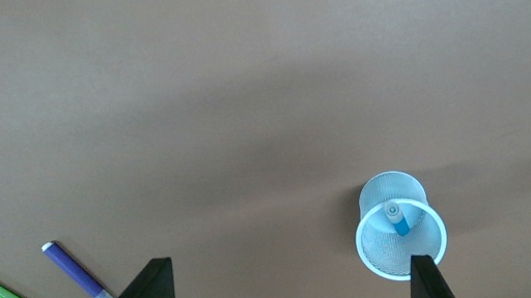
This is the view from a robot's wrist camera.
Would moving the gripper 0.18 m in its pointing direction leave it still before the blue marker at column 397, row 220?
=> Yes.
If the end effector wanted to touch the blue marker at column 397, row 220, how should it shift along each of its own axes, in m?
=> 0.108 m to the right; 0.102 m down; 0.306 m forward.
